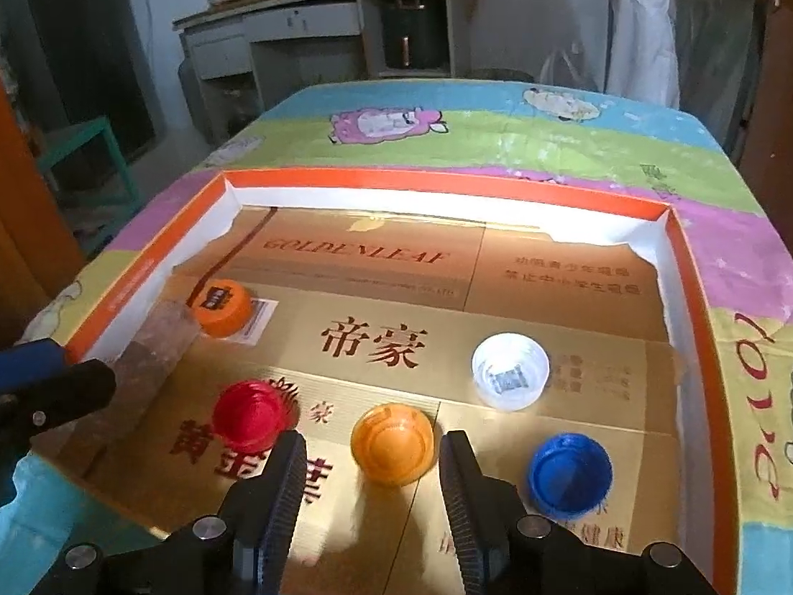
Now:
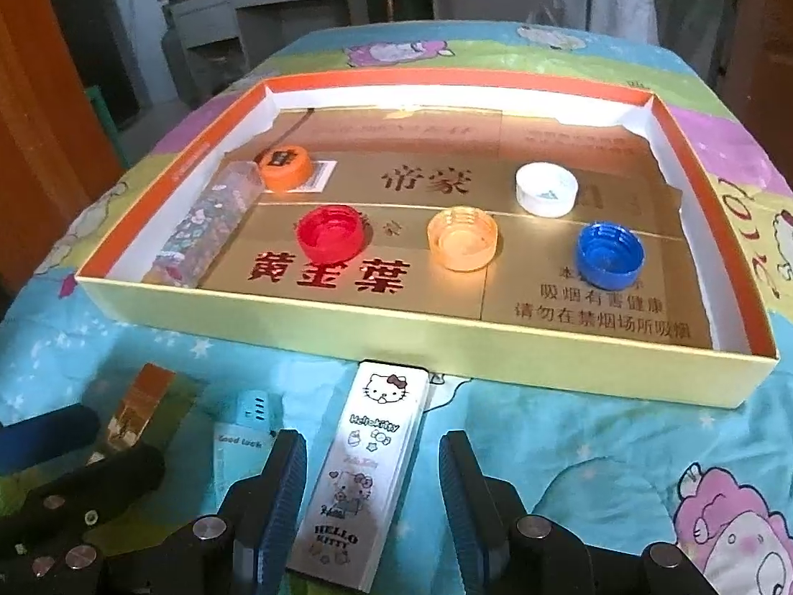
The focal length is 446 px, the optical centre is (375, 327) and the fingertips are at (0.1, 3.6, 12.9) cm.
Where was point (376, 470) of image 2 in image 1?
out of view
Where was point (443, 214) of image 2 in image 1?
[378, 407]
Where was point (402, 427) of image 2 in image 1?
out of view
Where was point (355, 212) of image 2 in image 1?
[282, 388]
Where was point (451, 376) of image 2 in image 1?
out of view
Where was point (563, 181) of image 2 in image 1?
[532, 360]
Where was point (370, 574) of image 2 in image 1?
out of view
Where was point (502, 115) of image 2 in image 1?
[486, 229]
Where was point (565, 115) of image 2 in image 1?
[561, 230]
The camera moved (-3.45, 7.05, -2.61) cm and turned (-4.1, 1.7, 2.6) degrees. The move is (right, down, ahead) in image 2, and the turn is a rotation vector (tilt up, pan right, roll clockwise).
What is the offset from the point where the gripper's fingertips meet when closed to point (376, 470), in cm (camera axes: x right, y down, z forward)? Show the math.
Same point in image 1: out of view, so can't triangulate
Depth by eye ≈ 13.0 cm
Right of the camera = (x − centre x) × depth ÷ focal length = (376 − 375) × 13.0 ÷ 446 = 0.0 cm
Down from the camera = (y − centre y) × depth ÷ focal length = (470 − 327) × 13.0 ÷ 446 = 4.2 cm
Offset = (right, down, depth) − fingertips = (0.0, 4.2, 13.0) − (0.1, 3.6, 12.9) = (-0.1, 0.6, 0.1) cm
Would the fingertips close on that exact spot? yes
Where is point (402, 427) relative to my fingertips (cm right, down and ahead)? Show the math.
Same point in image 1: out of view, so can't triangulate
Depth by eye ≈ 13.8 cm
Right of the camera = (x − centre x) × depth ÷ focal length = (402 − 375) × 13.8 ÷ 446 = 0.8 cm
Down from the camera = (y − centre y) × depth ÷ focal length = (427 − 327) × 13.8 ÷ 446 = 3.1 cm
Offset = (right, down, depth) − fingertips = (0.8, 3.1, 13.8) − (0.1, 3.6, 12.9) = (0.7, -0.5, 0.9) cm
Would the fingertips close on that exact spot? maybe
